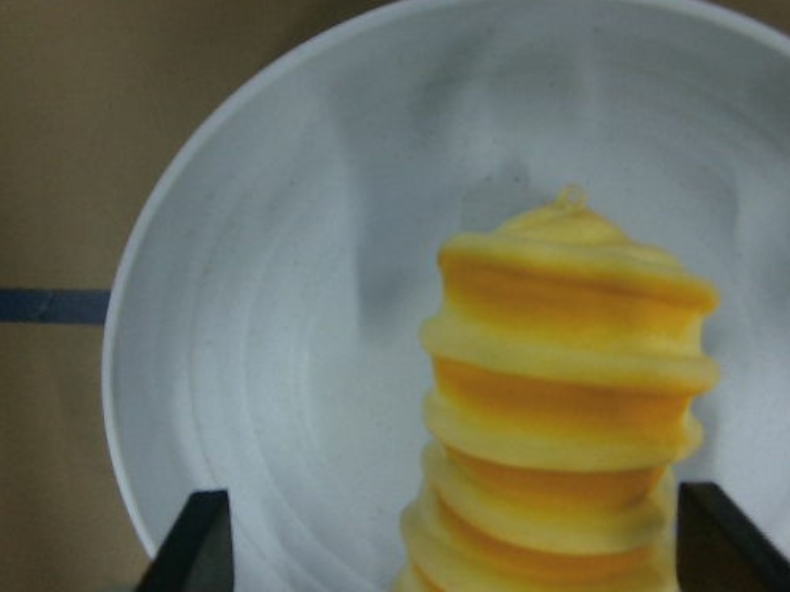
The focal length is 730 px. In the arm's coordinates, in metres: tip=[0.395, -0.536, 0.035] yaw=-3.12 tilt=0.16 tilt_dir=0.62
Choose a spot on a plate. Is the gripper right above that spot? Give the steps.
Plate: pixel (267, 376)
Going straight down, the gripper lands at: (449, 502)
Gap right in the image: about -0.051 m
Gap up in the image: about 0.015 m
Image right, in the arm's axes = (cos(yaw), sin(yaw)) = (cos(-3.12), sin(-3.12)) = (-1.000, -0.022)
Image up, in the arm's axes = (-sin(yaw), cos(yaw)) = (0.022, -1.000)
Move = gap right * image right + gap up * image up = -0.051 * (-1.000, -0.022) + 0.015 * (0.022, -1.000) = (0.051, -0.014) m
New position = tip + move = (0.395, -0.536) + (0.051, -0.014) = (0.446, -0.550) m
Length of the move = sqrt(0.051^2 + (-0.014)^2) = 0.053 m
Lined up (within 0.02 m)? 0.053 >= 0.02, so no
